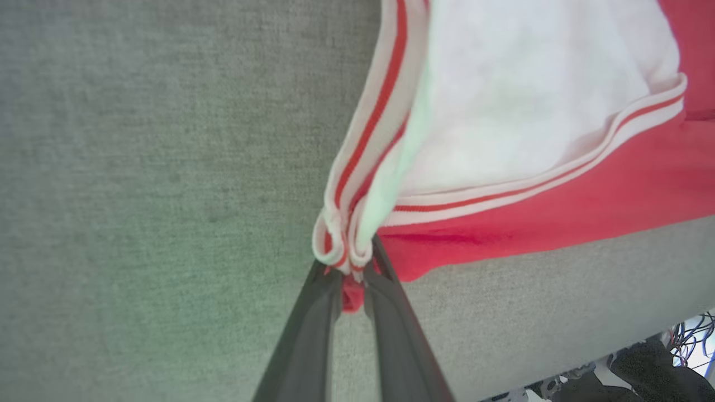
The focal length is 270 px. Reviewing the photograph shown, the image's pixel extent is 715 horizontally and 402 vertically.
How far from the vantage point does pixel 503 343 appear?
0.510 feet

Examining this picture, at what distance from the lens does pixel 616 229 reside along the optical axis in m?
0.138

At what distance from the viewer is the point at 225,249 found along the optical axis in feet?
0.328

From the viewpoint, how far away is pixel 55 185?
7.9cm

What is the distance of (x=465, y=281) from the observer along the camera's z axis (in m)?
0.130

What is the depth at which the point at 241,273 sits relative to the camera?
0.341ft

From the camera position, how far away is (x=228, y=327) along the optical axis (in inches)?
4.27

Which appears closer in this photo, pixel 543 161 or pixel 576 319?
pixel 543 161

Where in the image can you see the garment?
[558, 184]

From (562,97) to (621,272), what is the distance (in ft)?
0.437

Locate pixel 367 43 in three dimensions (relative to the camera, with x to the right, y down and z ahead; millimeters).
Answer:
(4, -50, 89)

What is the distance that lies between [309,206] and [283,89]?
0.042 metres

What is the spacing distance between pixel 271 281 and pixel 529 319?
0.146 meters

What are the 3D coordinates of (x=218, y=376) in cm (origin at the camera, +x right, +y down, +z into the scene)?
(-5.9, 7.8, 11.3)

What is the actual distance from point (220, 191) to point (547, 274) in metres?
0.163

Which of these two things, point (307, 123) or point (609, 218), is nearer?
point (307, 123)

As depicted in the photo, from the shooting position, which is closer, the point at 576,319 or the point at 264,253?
the point at 264,253

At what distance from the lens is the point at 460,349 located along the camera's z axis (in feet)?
0.486
